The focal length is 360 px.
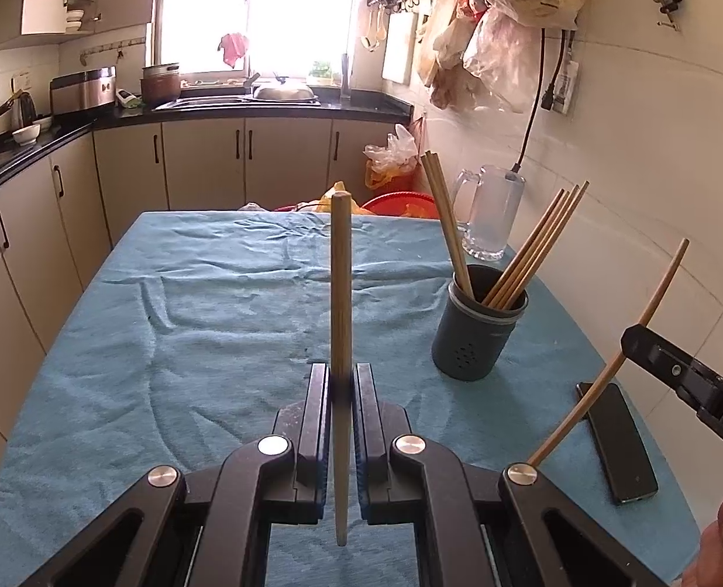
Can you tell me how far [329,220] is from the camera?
0.631 meters

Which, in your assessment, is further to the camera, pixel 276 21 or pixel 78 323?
pixel 276 21

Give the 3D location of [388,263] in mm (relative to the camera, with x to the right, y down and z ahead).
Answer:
(41, -45, 539)

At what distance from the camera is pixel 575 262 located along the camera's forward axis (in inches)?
24.27

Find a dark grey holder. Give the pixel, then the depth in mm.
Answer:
(479, 331), 331 mm

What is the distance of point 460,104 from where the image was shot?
1.010m

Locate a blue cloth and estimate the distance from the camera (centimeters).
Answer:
(228, 313), 40.2 centimeters

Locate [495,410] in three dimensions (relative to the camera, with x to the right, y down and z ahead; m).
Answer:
(0.140, 0.122, 0.343)

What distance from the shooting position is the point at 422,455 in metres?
0.074

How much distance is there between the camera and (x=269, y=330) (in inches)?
15.50

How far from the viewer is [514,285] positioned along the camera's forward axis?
1.154 ft

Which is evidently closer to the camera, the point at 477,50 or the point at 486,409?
the point at 486,409

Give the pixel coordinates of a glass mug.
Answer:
[491, 220]

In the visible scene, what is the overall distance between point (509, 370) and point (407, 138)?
3.534 feet

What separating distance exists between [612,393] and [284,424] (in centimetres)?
43.6

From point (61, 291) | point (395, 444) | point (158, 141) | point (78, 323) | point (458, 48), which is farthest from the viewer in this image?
point (158, 141)

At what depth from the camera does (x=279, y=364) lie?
0.355 meters

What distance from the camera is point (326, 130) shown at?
1.409 meters

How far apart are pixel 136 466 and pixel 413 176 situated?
1.354 m

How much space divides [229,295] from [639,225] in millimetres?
638

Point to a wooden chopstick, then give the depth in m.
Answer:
(340, 290), 0.106 m

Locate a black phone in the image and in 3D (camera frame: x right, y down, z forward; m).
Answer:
[617,442], at (0.284, 0.166, 0.298)
